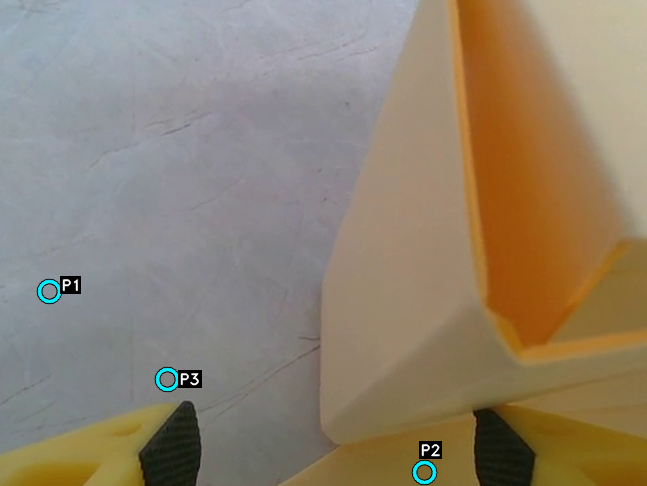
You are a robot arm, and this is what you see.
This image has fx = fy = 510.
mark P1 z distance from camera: 5.3 inches
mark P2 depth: 5.0 inches
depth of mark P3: 5.1 inches
